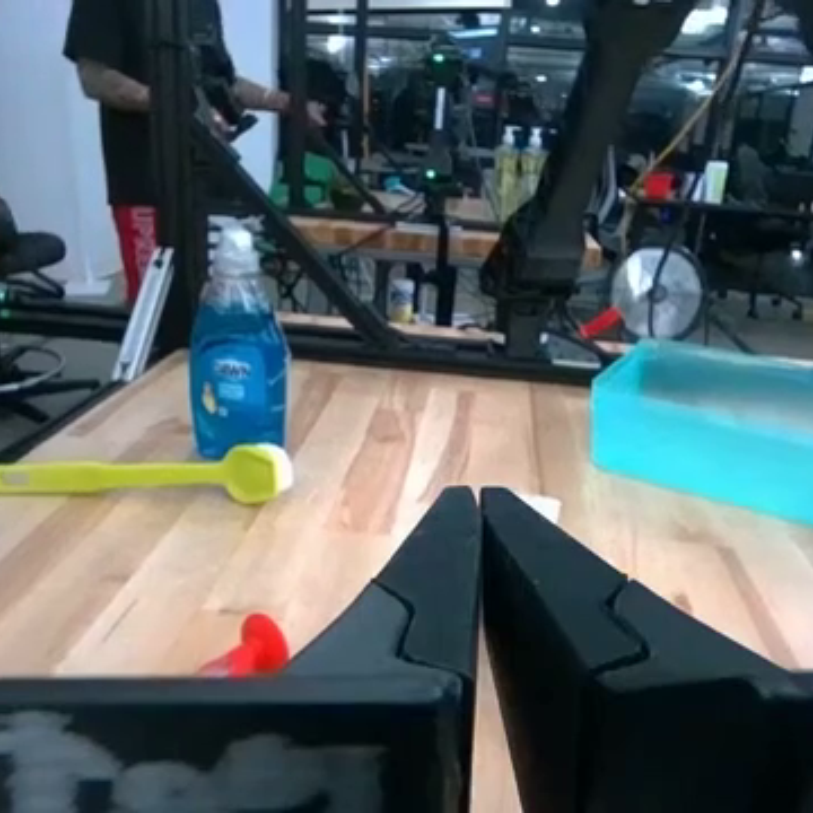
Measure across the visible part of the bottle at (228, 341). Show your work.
True span ≈ 6.3 cm
Opposite edges: (193, 341), (283, 341)
Span in pixels = 283 - 193 = 90 px
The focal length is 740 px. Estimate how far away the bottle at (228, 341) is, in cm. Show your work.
Distance = focal length × true span / span in pixels = 740 × 6.3 / 90 = 51.8 cm
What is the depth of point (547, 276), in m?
0.717
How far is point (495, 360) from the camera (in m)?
0.775
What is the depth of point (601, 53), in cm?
57.1
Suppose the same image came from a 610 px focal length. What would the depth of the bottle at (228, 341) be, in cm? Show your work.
Distance = focal length × true span / span in pixels = 610 × 6.3 / 90 = 42.7 cm
